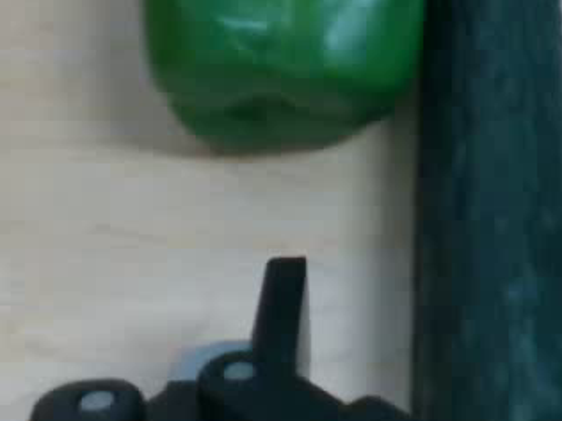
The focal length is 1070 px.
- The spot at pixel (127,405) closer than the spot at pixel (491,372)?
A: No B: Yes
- B: Yes
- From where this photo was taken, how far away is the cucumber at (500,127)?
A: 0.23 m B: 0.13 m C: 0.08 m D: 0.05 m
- A: 0.23 m
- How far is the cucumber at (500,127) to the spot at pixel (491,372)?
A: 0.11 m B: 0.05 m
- B: 0.05 m
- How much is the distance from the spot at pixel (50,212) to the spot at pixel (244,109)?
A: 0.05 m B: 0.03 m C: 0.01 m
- A: 0.05 m
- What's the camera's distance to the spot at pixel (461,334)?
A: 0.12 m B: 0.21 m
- B: 0.21 m
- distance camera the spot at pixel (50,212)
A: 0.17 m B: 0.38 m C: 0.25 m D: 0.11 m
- C: 0.25 m
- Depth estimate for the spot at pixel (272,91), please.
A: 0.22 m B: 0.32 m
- A: 0.22 m
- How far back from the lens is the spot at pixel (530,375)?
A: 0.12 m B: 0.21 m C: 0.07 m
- B: 0.21 m
